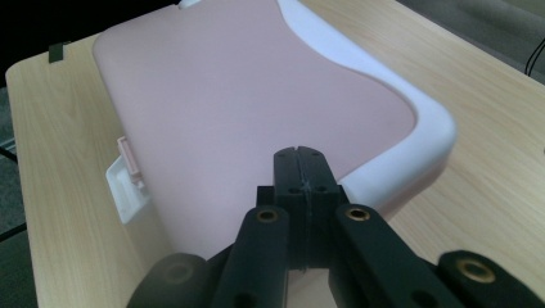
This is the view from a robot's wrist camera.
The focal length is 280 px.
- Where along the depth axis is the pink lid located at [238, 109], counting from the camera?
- I'd estimate 15.4 centimeters.
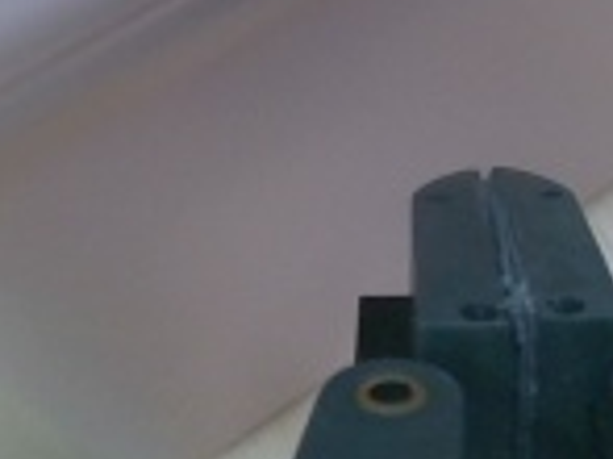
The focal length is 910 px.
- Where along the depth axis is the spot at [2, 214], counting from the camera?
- I'd estimate 8.1 centimeters.
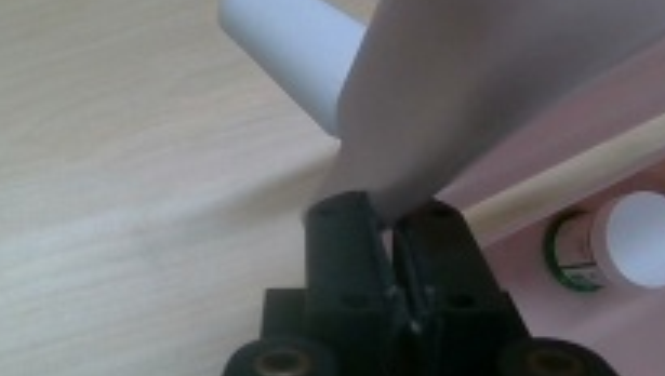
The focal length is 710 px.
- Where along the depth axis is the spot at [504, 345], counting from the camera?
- I'd estimate 7.9 centimeters.
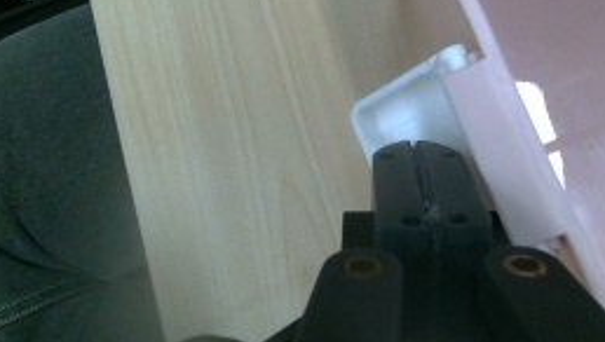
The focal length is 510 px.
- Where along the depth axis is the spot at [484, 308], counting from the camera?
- I'd estimate 7.1 centimeters.
